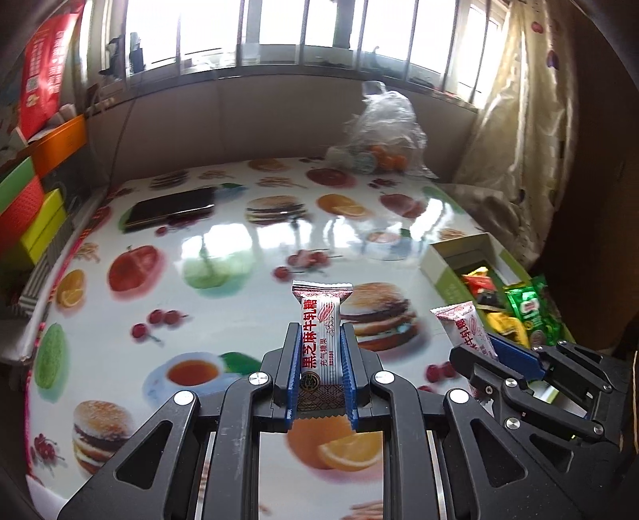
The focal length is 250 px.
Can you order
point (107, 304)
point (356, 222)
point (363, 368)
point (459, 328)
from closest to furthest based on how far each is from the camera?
point (363, 368) < point (459, 328) < point (107, 304) < point (356, 222)

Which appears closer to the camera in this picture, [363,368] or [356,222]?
[363,368]

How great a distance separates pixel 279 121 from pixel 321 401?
0.556 metres

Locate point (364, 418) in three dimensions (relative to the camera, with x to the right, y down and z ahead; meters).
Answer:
(0.014, 0.046, 0.065)

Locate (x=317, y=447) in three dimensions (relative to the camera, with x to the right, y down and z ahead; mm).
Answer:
(0, 136, 151)

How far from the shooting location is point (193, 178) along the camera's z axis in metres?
0.428

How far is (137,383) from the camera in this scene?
161 millimetres

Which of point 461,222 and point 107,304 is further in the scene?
point 461,222

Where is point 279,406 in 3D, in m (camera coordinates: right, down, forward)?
(-0.012, 0.045, 0.070)

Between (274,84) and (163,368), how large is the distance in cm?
55.4

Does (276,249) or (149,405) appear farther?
(276,249)

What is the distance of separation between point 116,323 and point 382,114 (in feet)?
1.766

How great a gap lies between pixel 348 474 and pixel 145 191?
54.5cm

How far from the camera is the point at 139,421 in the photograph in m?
0.138

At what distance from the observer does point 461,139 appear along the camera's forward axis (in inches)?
24.02

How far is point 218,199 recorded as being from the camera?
0.373 m

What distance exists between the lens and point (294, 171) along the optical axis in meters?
0.464

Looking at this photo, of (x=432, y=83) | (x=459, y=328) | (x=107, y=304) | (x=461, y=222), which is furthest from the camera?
(x=432, y=83)

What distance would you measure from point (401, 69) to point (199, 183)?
1.888ft

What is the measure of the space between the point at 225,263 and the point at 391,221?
25.0cm

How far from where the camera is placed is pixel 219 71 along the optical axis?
0.369m

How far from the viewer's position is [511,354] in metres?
0.109

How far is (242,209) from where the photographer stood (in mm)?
357
